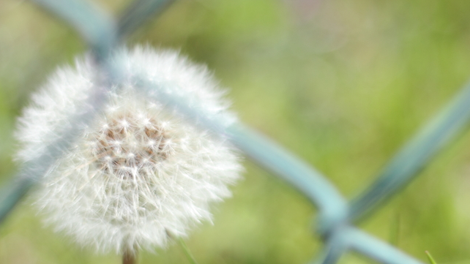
Q1. If you stretched a string from the dandelion seed at x=130, y=154 straight to the seed head center at x=129, y=145, how long would it be (m)?
A1. Roughly 0.002 m

Q2. How far does the dandelion seed lie from the point of view of this shot (m)?
A2. Roughly 0.174 m

Q3. How far into the scene is the seed head center, counting from the camera (m)?
A3. Roughly 0.174 m

Q4. Tell me how far into the scene pixel x=189, y=178 sits, measured from the camera. Answer in m.
A4. Roughly 0.179 m

Q5. Pixel x=220, y=157 — depth (m)?
A5. Roughly 0.180 m

Q6. Depth to pixel x=116, y=210, please. Answer in m.
A6. Roughly 0.172 m

Q7. i need the depth for pixel x=39, y=158
Answer in m.
A7. Roughly 0.171 m

